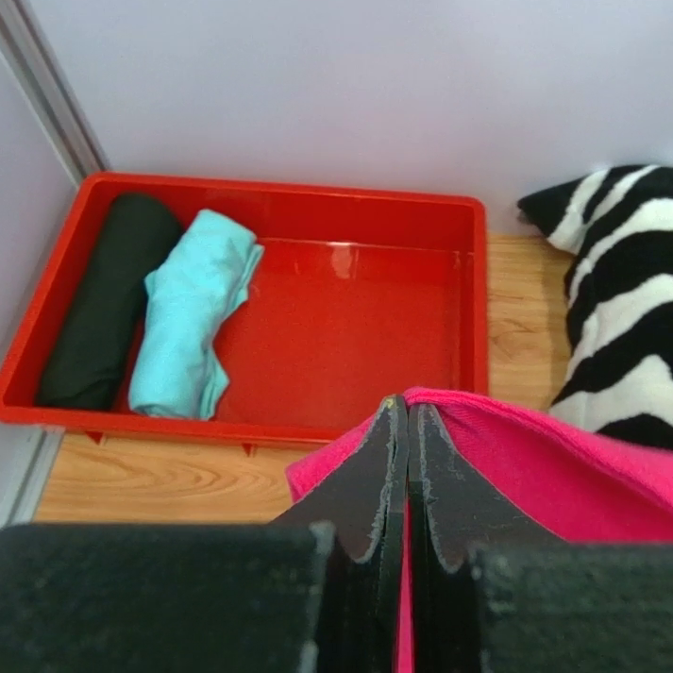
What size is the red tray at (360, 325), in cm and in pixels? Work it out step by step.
Real span ≈ 43.3 cm
Edge pixels: (32, 299), (485, 329)
Span in the image = √((485 − 32)² + (329 − 299)²) = 454 px
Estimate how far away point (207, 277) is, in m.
0.633
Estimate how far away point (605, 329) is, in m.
0.585
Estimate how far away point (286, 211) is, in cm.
68.8
